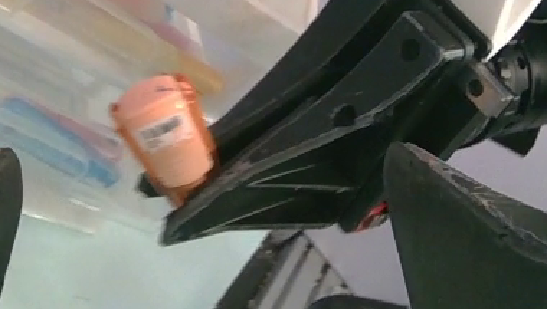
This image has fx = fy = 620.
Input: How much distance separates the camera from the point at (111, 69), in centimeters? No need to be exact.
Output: The point at (111, 69) is at a depth of 36 cm.
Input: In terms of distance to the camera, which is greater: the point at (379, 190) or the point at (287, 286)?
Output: Measured from the camera, the farther of the point at (379, 190) and the point at (287, 286) is the point at (287, 286).
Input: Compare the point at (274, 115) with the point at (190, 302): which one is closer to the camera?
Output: Weighing the point at (274, 115) against the point at (190, 302) for camera distance, the nearer is the point at (274, 115).
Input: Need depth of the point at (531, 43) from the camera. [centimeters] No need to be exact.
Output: The point at (531, 43) lies at roughly 27 cm from the camera.
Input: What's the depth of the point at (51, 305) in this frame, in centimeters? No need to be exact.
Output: The point at (51, 305) sits 40 cm from the camera.
